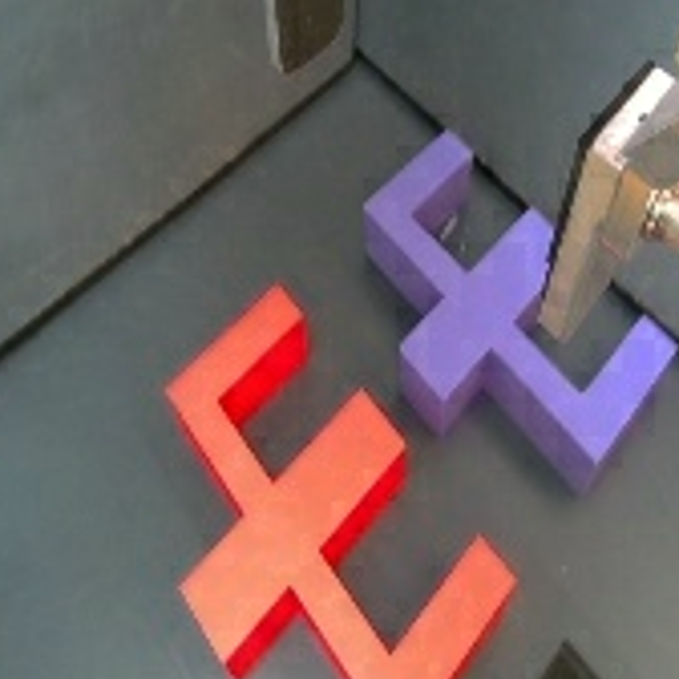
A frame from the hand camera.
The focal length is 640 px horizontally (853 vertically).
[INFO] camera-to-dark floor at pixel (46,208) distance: 348 millimetres
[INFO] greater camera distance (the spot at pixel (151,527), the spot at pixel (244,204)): the spot at pixel (244,204)
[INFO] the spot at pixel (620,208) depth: 113 millimetres
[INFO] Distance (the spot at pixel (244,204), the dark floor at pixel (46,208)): 108 millimetres
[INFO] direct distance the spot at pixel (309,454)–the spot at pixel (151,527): 83 millimetres
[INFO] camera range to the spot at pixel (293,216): 383 millimetres
